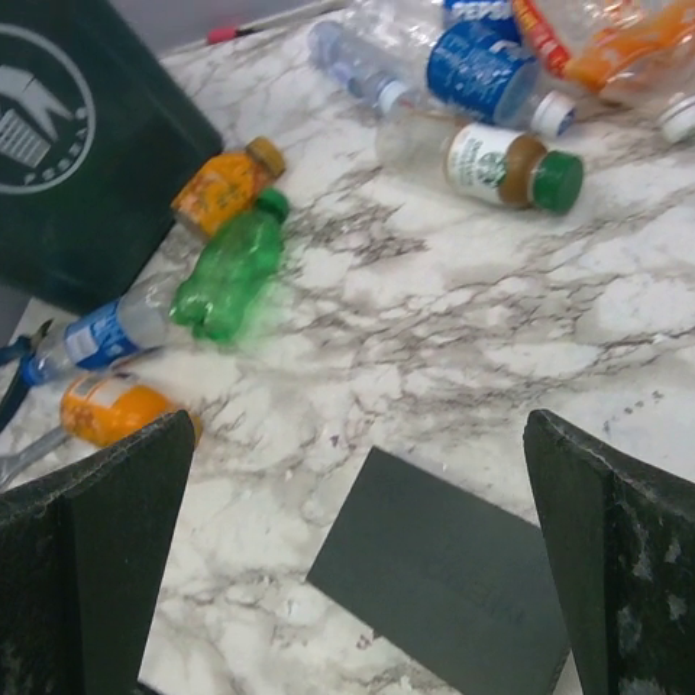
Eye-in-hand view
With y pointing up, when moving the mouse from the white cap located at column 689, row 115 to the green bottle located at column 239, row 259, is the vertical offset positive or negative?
negative

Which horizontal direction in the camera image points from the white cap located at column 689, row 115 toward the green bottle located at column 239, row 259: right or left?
left

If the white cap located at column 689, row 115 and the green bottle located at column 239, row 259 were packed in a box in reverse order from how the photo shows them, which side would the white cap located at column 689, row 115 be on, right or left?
left

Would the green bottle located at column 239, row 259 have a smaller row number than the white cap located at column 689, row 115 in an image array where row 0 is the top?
no

